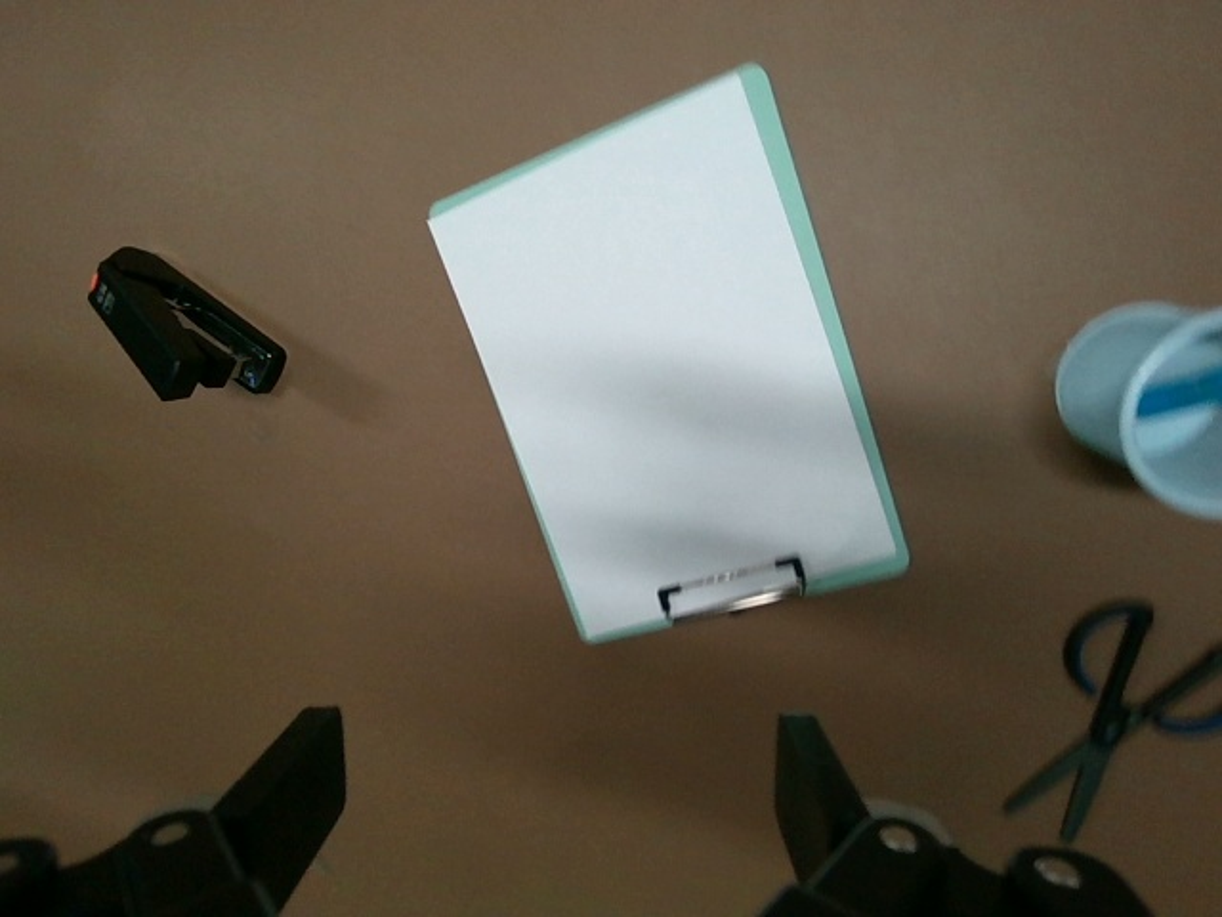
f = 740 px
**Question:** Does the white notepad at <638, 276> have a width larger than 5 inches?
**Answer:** Yes

